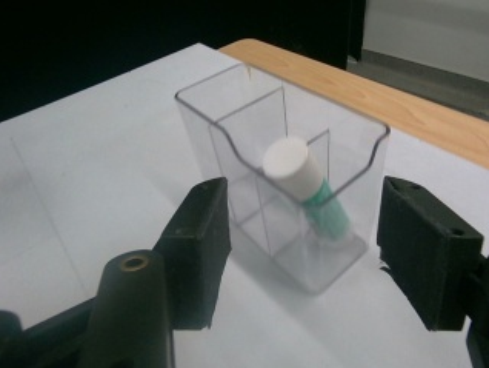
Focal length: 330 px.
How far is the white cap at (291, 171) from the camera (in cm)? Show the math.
Actual span ≈ 2.3 cm
Edge pixels: (280, 185), (308, 150)
Span in the image = √((308 - 280)² + (185 - 150)²) = 45 px
Distance = focal length · actual span / span in the image = 330 · 2.3 / 45 = 16.9 cm
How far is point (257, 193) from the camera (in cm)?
19.0
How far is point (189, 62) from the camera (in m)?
0.493
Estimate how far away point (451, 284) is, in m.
0.074
